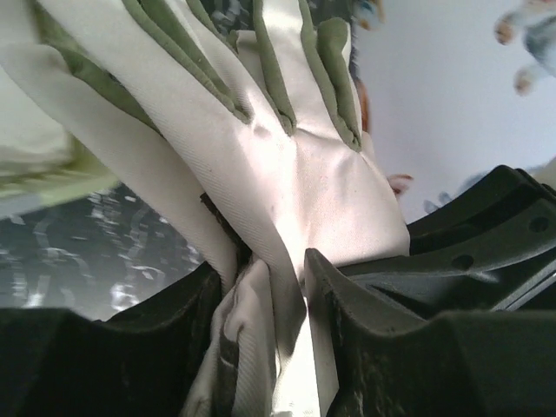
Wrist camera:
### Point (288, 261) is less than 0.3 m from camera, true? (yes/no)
yes

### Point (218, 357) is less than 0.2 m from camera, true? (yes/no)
yes

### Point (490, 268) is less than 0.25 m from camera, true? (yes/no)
yes

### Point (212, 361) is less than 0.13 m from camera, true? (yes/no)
yes

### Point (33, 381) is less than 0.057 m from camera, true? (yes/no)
yes

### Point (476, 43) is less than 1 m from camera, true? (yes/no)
yes

